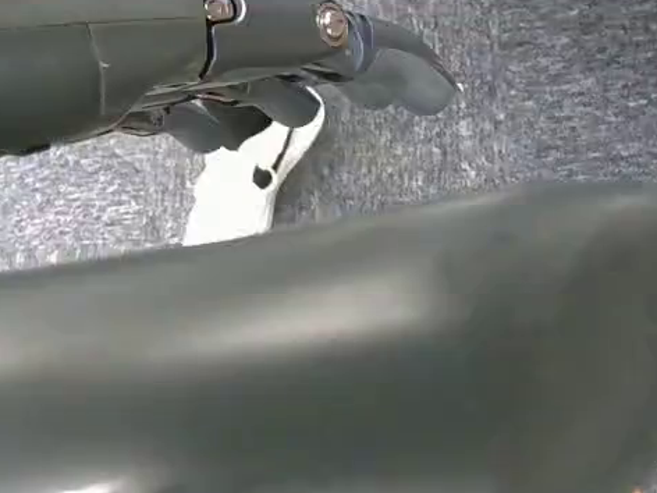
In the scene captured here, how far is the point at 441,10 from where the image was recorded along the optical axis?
0.716 metres

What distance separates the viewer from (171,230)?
790 millimetres

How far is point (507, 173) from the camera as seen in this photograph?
2.109 feet

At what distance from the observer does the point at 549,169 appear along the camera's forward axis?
0.630 m

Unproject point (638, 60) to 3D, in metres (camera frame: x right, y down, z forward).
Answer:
(0.312, -0.188, 0.625)

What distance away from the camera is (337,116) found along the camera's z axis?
729mm

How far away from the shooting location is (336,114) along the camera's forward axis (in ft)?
2.398

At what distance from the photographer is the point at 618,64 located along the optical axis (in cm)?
63.2

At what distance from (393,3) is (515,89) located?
19.6 cm

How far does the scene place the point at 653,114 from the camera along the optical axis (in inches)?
23.95

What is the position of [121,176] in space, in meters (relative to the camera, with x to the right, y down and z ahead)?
(-0.300, -0.102, 0.844)

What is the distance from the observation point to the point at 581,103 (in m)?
0.635

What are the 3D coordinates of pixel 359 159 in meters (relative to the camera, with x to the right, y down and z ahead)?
(0.035, -0.102, 0.705)
